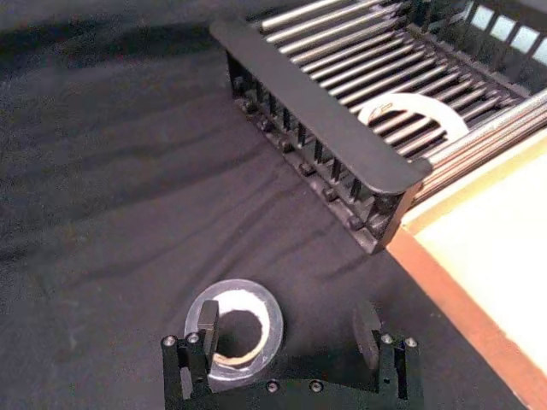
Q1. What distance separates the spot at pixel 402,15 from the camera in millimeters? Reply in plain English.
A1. Relative to the camera, the spot at pixel 402,15 sits at a depth of 379 mm.

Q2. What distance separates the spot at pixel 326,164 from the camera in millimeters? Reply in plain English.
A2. Relative to the camera, the spot at pixel 326,164 sits at a depth of 281 mm.

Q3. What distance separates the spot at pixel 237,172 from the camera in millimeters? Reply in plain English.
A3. Relative to the camera, the spot at pixel 237,172 sits at a depth of 299 mm.

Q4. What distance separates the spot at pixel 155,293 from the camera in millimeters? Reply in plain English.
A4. Relative to the camera, the spot at pixel 155,293 sits at a depth of 240 mm.

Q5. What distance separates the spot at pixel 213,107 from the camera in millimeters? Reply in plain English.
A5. Relative to the camera, the spot at pixel 213,107 sits at a depth of 352 mm.

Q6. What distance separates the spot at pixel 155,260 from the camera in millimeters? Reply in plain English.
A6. Relative to the camera, the spot at pixel 155,260 sits at a depth of 254 mm.

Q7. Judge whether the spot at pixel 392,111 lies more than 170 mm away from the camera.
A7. Yep.

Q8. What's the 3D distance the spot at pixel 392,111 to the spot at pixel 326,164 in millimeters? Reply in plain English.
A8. The estimated distance from the spot at pixel 326,164 to the spot at pixel 392,111 is 100 mm.

